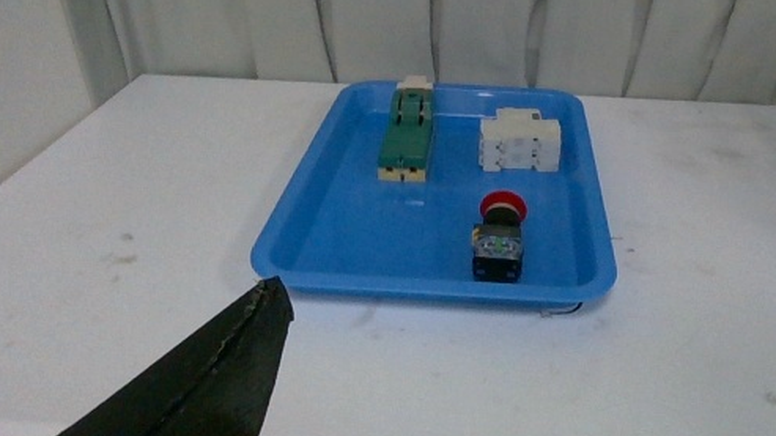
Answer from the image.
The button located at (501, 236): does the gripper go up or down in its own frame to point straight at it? down
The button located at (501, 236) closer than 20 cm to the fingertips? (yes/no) no
